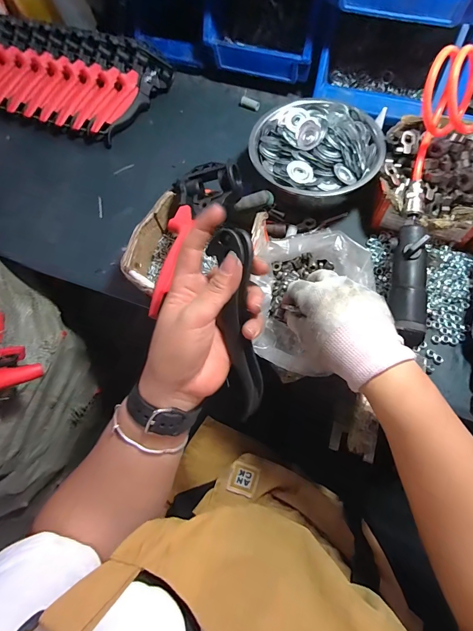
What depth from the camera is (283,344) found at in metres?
0.351

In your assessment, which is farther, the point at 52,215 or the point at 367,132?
the point at 52,215

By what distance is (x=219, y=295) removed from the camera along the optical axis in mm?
244

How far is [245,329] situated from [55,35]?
70.7 centimetres

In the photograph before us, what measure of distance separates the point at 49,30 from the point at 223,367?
727 mm

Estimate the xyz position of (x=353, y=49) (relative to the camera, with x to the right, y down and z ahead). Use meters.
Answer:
(0.199, -0.454, 0.471)

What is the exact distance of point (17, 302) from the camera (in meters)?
0.484

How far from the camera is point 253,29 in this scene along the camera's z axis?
52.1 cm

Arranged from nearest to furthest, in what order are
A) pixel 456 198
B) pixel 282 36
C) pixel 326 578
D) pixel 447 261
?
1. pixel 326 578
2. pixel 456 198
3. pixel 447 261
4. pixel 282 36

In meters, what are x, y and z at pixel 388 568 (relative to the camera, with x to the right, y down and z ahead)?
(0.188, 0.303, 0.412)

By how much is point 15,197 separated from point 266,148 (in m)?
0.403

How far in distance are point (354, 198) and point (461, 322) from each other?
0.220 meters

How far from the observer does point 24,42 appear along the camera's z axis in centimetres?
59.0

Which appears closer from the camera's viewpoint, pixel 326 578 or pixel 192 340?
pixel 192 340

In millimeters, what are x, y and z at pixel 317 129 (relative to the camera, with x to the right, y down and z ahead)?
(111, -254, 395)

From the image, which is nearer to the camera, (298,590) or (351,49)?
(298,590)

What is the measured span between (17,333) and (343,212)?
0.488 meters

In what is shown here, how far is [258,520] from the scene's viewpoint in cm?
30.0

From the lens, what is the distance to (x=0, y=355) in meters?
0.393

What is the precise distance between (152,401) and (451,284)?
38.3 centimetres

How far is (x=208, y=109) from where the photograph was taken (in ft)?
1.850

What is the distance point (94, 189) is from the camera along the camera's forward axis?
20.26 inches

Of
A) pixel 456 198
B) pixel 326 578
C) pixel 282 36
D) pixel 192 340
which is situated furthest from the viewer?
pixel 282 36
